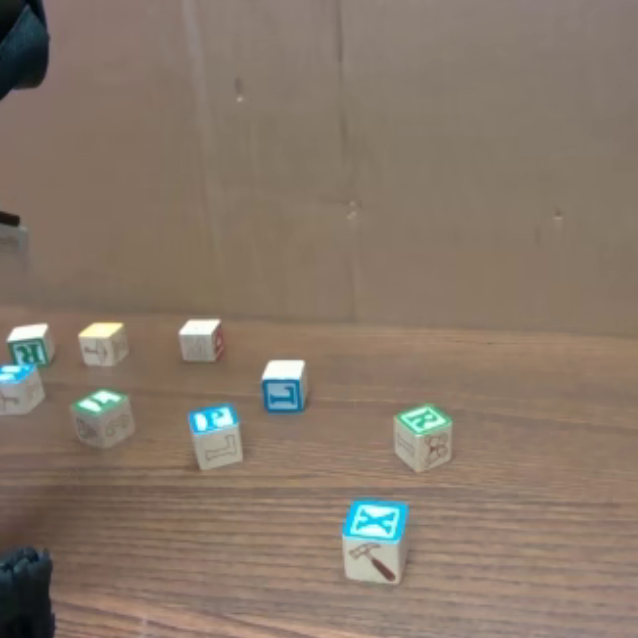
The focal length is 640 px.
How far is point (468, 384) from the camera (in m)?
0.529
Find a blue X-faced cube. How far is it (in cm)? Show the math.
Pixel: (286, 370)
Opposite edges: (284, 361), (284, 411)
Size in the image = 411 - 361 = 50 px
Real size ≈ 3.9 cm
Depth = focal length * real size / size in the image = 640 * 3.9 / 50 = 49.9 cm
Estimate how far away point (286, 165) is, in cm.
59.7
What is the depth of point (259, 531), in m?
0.374
